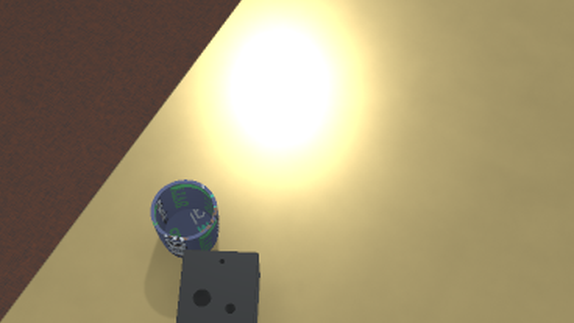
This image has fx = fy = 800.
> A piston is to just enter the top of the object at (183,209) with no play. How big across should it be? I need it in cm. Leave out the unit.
5.1
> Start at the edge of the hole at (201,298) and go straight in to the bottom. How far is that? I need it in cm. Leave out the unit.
1.7
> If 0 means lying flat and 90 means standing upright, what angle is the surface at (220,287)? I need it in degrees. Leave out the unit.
0
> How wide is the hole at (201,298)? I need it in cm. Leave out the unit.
1.5
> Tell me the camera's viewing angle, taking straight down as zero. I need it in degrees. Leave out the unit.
28
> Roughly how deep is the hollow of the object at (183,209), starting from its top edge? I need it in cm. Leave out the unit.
4.9
